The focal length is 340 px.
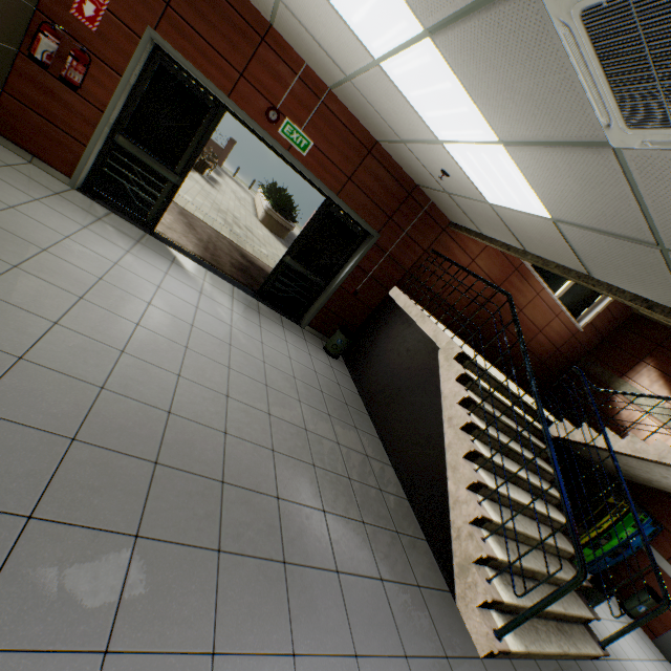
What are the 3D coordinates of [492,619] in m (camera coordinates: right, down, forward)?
(1.45, 2.62, 3.10)

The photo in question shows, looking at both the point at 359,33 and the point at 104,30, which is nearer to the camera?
the point at 359,33

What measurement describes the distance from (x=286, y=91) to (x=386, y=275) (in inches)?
130

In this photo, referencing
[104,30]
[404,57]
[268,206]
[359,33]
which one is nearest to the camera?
[404,57]

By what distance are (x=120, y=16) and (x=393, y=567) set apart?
6.69m

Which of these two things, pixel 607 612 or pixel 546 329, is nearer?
pixel 607 612

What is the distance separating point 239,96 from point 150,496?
195 inches

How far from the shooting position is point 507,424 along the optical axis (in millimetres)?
4699

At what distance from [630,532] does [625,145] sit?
23.4 feet

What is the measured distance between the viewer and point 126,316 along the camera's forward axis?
10.7ft

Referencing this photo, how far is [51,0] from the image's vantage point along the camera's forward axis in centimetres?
378

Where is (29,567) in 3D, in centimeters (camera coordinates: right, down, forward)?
(-135, 102, 148)

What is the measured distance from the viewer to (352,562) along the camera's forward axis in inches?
108

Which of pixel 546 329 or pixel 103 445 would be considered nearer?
pixel 103 445

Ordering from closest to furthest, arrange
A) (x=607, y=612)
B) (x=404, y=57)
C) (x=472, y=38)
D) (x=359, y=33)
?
(x=472, y=38)
(x=404, y=57)
(x=359, y=33)
(x=607, y=612)

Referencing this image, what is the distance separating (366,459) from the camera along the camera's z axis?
422cm

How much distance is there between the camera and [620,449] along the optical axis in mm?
5441

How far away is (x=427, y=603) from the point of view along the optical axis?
9.70ft

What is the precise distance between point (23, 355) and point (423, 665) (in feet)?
11.6

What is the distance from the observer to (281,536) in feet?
8.16

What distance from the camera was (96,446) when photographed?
2.09m

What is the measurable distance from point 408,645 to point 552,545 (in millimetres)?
2821

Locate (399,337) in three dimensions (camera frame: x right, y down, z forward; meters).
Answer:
(1.14, 0.03, 5.91)
